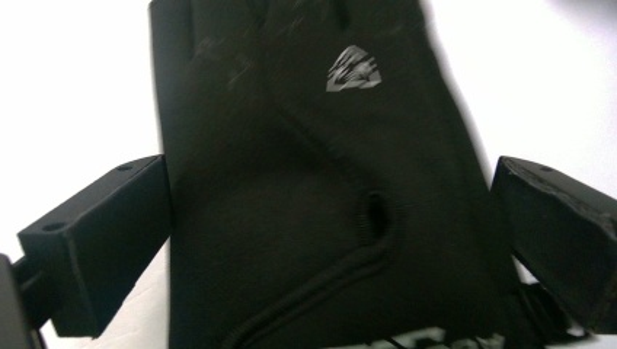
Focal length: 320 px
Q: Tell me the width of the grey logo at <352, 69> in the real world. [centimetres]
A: ~1.7 cm
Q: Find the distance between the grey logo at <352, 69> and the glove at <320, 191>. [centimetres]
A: ~4.7 cm
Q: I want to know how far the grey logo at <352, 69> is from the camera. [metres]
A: ~0.109 m
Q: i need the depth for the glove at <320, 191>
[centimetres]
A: ~9.1 cm
